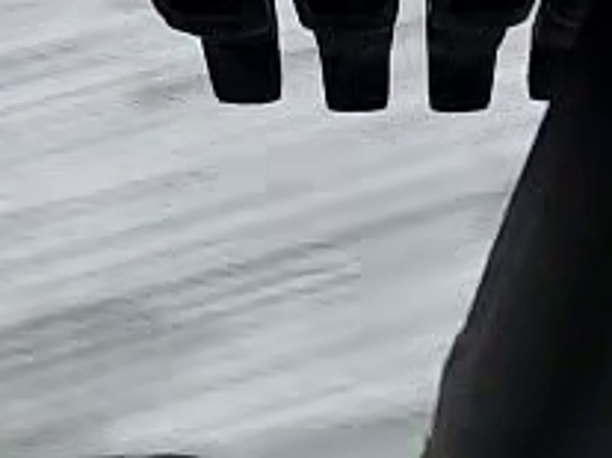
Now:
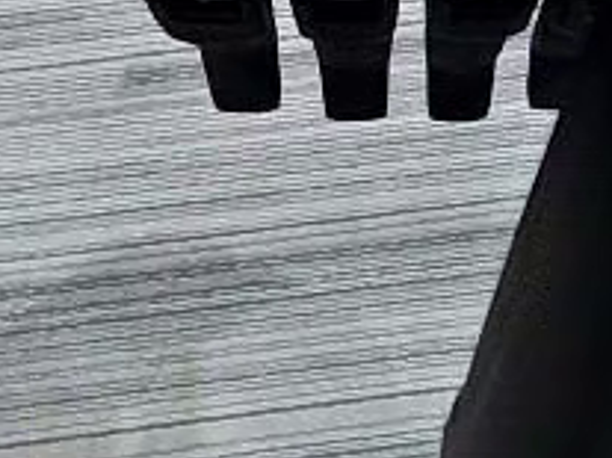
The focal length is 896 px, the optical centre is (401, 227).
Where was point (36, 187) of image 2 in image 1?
[70, 215]
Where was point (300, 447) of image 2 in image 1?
[367, 419]
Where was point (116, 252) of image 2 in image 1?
[159, 265]
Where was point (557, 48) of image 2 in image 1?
on the gripper
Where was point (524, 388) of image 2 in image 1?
on the gripper
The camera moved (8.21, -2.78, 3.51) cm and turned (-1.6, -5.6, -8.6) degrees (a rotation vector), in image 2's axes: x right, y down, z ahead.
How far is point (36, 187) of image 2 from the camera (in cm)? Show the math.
Match in image 1: (70, 215)
Lens distortion: small
Without the rotation = (70, 215) rotated by (1.6, 5.6, 8.6) degrees = (173, 149)
Shift in x = 173 - 36 = 137 px
Pixels from centre = 173 - 401 = -228 px
Depth = (focal length × move right - pixels from centre × move ahead) / shift = (896 × 8.21 - (-228) × 3.51) / 137 = (7356.16 - (-800.28)) / 137 = 8156.44 / 137 = 59.5 cm
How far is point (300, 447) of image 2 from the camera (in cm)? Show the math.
Match in image 1: (367, 419)
Lens distortion: small
Without the rotation = (367, 419) rotated by (1.6, 5.6, 8.6) degrees = (428, 392)
Shift in x = 428 - 300 = 128 px
Pixels from centre = 428 - 401 = 27 px
Depth = (focal length × move right - pixels from centre × move ahead) / shift = (896 × 8.21 - 27 × 3.51) / 128 = (7356.16 - 94.77) / 128 = 7261.39 / 128 = 56.7 cm
